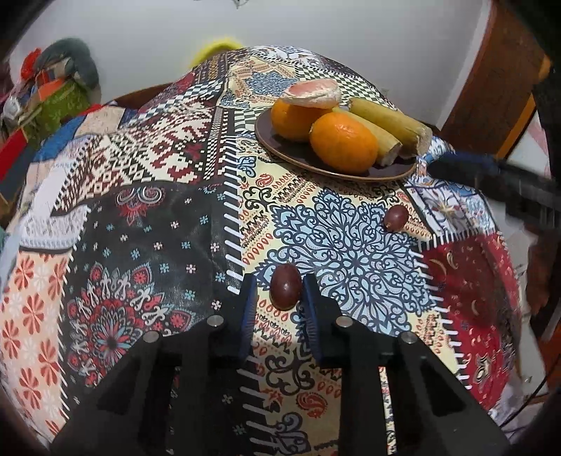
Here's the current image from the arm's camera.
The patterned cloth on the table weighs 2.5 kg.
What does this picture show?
A dark gripper reaches over a table covered with a patchwork-patterned cloth, where small dark red oval items lie near a dark plate of fruit.
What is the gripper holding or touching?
A small dark red oval item is between the gripper's fingertips.
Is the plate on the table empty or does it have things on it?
The plate has things on it.
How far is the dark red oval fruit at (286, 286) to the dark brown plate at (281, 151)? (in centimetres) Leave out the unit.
13.2
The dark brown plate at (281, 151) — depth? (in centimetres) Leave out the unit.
19.8
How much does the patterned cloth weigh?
2.5 kg
